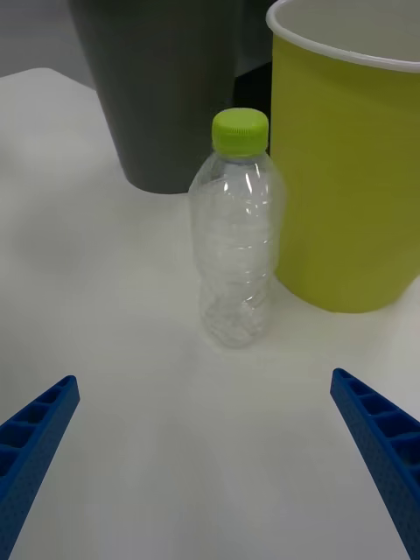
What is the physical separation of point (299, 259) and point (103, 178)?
1.105 feet

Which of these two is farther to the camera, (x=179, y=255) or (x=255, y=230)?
(x=179, y=255)

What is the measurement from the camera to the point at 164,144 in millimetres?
423

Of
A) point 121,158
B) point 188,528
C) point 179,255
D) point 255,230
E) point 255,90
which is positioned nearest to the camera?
point 255,230

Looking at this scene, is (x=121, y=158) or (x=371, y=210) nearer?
(x=371, y=210)

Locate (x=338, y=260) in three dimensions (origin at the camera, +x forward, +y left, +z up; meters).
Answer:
(0.293, -0.112, 0.019)

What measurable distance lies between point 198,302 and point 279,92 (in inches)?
8.13

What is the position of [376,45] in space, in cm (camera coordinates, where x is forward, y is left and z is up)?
(31.1, -15.6, 21.7)

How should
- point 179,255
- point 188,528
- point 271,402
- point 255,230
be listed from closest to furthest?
1. point 255,230
2. point 188,528
3. point 271,402
4. point 179,255

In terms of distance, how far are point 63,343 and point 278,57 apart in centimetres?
30.2

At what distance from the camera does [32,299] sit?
1.217ft

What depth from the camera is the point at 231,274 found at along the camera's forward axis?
9.64 inches

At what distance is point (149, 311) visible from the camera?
357 millimetres

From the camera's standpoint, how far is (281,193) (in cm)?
21.3

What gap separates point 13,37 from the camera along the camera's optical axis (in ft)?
4.866

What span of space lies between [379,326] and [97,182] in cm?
42.1

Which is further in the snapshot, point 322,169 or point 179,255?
point 179,255

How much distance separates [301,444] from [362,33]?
0.359 meters

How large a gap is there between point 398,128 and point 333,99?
0.132 feet

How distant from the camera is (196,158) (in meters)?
0.449

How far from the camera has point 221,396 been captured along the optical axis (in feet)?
0.974

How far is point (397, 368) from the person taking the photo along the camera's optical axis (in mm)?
308

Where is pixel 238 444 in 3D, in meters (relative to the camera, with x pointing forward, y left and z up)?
(0.271, -0.025, -0.128)
